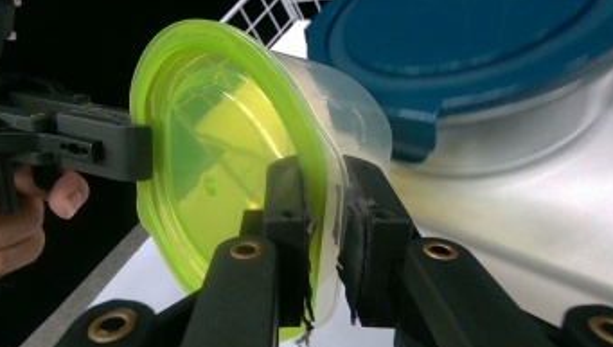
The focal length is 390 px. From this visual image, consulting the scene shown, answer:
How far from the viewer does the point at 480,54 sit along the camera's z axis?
0.153 m

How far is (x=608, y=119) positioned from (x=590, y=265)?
0.252 feet

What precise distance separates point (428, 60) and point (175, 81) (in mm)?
102

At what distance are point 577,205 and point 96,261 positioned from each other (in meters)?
1.392

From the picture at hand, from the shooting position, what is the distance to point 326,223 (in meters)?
0.098

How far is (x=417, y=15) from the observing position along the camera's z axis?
0.187 metres

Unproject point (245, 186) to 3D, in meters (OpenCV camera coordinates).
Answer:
(-0.021, 0.004, 0.135)

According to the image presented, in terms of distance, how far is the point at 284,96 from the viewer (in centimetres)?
9.6

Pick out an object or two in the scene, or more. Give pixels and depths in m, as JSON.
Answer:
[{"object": "lid", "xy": [207, 137], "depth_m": 0.134}]

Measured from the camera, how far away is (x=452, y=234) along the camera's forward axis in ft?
0.608

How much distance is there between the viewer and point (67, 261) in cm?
118.6

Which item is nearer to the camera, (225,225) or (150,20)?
(225,225)

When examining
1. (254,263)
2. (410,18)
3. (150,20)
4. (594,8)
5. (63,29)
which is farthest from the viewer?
(150,20)

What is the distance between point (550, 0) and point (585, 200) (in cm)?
8.3

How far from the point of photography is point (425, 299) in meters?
0.064

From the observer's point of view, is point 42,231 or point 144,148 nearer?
point 144,148

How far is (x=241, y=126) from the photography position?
4.71 inches

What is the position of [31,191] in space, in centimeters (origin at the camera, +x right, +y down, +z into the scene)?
(-14.5, 0.9, 19.5)
